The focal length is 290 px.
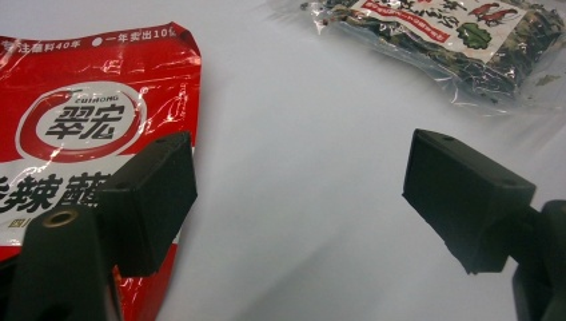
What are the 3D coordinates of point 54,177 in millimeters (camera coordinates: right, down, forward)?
(-136, 10, 171)

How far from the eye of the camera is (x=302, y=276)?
0.15m

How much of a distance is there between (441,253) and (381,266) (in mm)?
35

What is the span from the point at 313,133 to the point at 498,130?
130 millimetres

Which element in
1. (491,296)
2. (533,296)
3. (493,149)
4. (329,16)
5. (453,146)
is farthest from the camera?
(329,16)

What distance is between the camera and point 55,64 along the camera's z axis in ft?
0.69

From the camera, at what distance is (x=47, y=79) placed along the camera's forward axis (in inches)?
8.10

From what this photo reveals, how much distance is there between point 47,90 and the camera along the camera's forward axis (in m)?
0.20

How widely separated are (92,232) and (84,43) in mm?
211

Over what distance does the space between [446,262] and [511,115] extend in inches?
5.07

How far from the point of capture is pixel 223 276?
5.82 inches

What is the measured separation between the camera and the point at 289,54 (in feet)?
0.80

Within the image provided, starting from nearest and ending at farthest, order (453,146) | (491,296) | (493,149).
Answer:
1. (453,146)
2. (491,296)
3. (493,149)

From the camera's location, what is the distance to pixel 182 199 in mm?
95

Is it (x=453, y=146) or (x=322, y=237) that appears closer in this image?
(x=453, y=146)

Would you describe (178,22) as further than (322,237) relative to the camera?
Yes

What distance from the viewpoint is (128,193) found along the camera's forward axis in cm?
6.8

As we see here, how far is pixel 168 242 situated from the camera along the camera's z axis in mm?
85

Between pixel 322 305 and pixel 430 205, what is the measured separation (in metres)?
0.08

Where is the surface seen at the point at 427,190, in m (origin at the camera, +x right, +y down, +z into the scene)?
(0.048, 0.010, 0.094)

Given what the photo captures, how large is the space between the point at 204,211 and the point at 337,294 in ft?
0.28

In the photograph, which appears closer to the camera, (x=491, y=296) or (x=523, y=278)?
(x=523, y=278)

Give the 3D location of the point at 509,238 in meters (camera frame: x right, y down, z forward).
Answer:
(0.058, 0.020, 0.073)
